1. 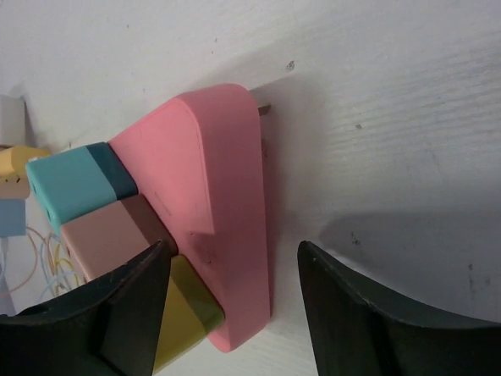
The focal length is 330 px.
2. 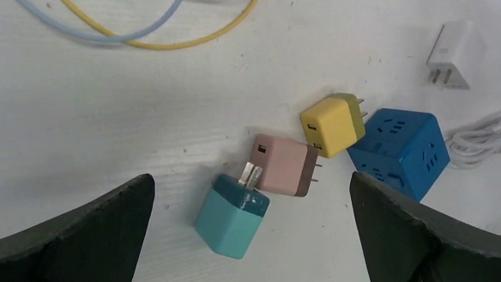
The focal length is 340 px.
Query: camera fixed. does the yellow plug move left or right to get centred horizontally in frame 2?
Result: left
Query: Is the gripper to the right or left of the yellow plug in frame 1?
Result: right
